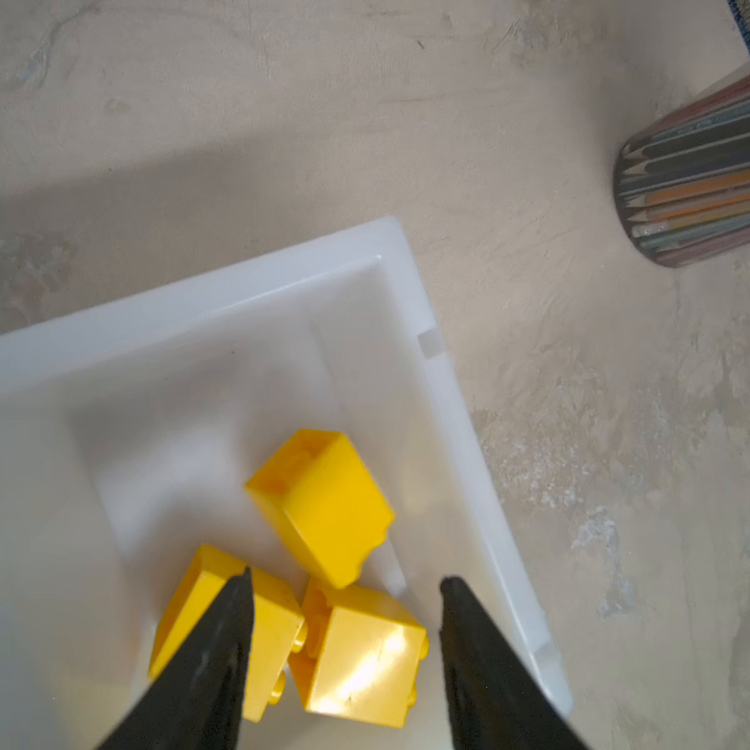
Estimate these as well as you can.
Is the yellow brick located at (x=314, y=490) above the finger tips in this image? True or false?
True
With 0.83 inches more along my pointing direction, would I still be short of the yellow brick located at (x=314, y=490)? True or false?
True
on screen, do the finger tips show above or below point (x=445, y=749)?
Above
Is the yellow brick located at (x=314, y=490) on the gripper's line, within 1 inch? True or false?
True
